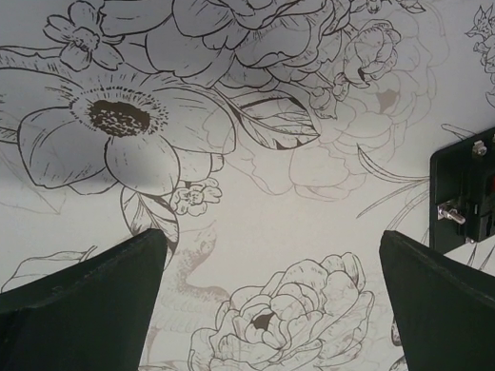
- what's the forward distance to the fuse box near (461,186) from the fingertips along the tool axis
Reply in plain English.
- Along the tool axis, the fuse box near (461,186) sits beyond the tool tip by 7.3cm.
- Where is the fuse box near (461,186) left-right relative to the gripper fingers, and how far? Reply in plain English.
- In the left-right direction, the fuse box near (461,186) is displaced from the claw by 12.5cm to the right.
